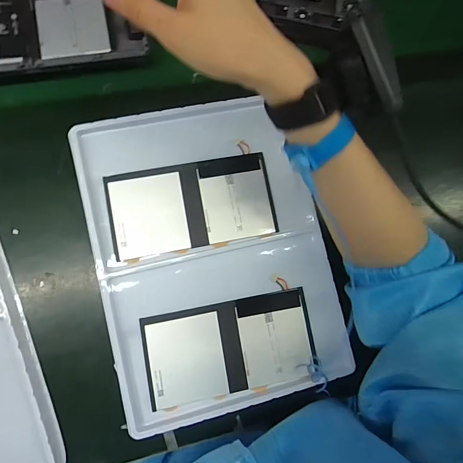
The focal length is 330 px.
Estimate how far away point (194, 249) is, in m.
0.337
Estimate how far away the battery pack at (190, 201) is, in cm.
35.0
